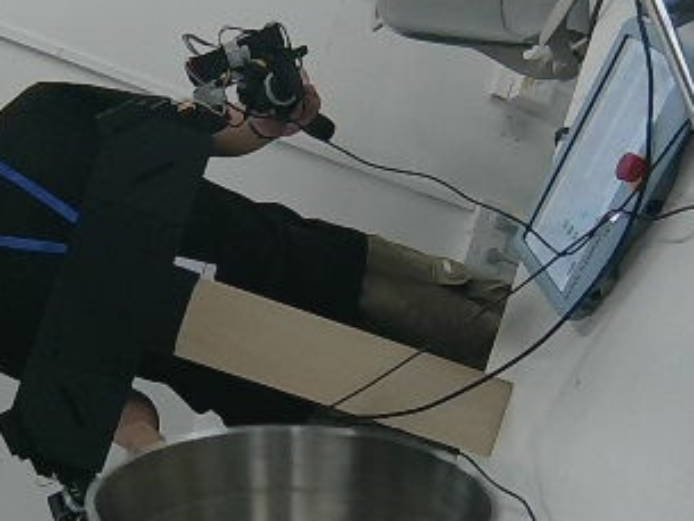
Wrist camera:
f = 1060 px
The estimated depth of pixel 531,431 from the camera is 1.19 m.
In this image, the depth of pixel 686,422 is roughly 0.94 m.
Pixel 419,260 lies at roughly 1.68 m from the camera.
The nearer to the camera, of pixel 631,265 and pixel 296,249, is pixel 631,265.
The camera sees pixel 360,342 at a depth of 1.21 m.
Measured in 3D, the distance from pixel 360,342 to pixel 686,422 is 0.39 m.
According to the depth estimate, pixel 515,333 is 1.31 m from the camera.
